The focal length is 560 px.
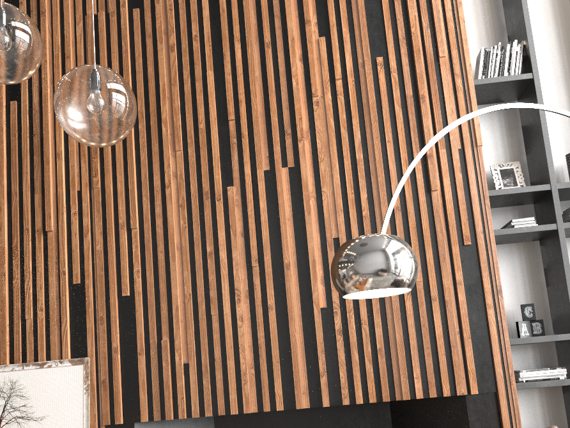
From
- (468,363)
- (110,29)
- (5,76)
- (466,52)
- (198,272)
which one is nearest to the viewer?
(5,76)

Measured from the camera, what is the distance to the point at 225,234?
12.5ft

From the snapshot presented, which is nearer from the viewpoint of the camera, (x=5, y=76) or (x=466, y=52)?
(x=5, y=76)

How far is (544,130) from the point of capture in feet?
13.1

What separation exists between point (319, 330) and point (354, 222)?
2.48 feet

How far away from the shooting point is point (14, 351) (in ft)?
12.1

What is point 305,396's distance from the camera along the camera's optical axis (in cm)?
345

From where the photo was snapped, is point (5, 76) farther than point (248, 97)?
No

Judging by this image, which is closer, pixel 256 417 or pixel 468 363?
pixel 468 363

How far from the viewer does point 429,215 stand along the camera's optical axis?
3733mm

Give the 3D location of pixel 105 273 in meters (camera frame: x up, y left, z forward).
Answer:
(-0.41, 1.22, 3.79)

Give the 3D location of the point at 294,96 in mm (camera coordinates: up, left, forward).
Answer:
(795, -68, 3991)

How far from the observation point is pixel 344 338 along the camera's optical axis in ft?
11.7

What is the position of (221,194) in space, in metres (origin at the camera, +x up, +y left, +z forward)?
(0.13, 0.43, 3.85)

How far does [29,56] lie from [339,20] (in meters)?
2.78

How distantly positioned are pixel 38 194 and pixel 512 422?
3.50 metres

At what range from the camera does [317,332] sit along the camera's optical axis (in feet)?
11.6

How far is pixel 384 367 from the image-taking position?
11.3ft

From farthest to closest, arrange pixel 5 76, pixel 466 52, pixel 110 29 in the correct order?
pixel 110 29, pixel 466 52, pixel 5 76

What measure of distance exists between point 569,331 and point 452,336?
86 centimetres

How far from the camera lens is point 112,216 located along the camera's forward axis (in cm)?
388

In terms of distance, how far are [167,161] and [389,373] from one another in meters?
2.07

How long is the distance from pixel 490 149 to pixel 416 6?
45.5 inches
